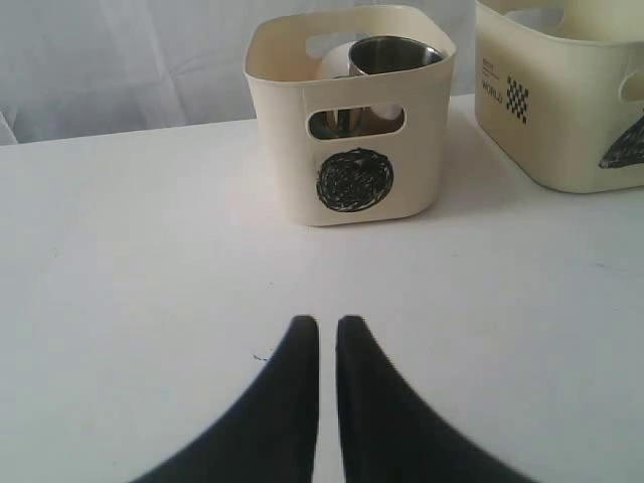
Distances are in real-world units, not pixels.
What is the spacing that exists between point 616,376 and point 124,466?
30.9cm

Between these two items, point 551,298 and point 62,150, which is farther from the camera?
point 62,150

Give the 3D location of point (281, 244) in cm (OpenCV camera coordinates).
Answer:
(-3.6, 2.3, 46.2)

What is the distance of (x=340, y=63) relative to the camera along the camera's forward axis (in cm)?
52.7

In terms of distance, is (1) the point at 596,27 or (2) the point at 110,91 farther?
(2) the point at 110,91

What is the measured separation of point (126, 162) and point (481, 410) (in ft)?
1.698

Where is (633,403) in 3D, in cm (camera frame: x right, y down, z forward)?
(18.9, 11.1, 30.1)

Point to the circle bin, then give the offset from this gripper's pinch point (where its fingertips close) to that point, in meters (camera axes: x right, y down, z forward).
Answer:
[347, 121], offset (0.023, -0.118, 0.317)

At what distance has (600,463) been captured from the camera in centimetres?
27.4

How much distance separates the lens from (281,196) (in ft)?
1.512

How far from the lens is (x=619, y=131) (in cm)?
40.8

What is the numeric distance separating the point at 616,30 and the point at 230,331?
21.25 inches

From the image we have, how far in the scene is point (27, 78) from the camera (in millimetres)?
733

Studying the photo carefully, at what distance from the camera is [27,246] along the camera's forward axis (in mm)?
501

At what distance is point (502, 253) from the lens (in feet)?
1.380

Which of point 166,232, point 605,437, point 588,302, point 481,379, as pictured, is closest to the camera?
point 605,437

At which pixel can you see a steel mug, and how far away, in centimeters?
(387, 55), 49.2 centimeters

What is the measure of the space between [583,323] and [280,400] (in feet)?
1.112

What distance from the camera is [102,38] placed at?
706 millimetres
